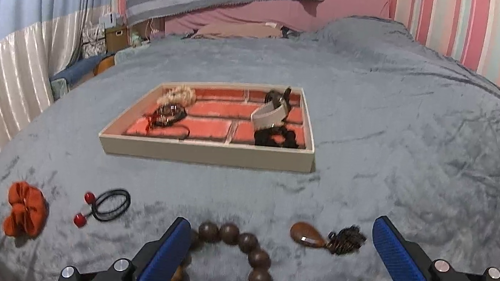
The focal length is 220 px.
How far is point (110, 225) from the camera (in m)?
0.182
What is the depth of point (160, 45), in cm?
113.6
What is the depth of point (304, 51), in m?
1.015
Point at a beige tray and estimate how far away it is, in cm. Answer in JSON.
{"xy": [208, 153], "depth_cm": 27.1}
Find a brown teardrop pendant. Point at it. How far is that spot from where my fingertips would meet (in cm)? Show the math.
Where the fingertips would meet: at (281, 218), depth ≈ 12.9 cm
Brown teardrop pendant: at (307, 235), depth ≈ 20.4 cm
Forward = object depth − fingertip depth = 20.4 − 12.9 = 7.5 cm
Right of the fingertips ≈ 2.5 cm
Down from the fingertips ≈ 3.8 cm
Total distance = √(forward² + right² + down²) = √(7.5² + 2.5² + 3.8²) = 8.8 cm
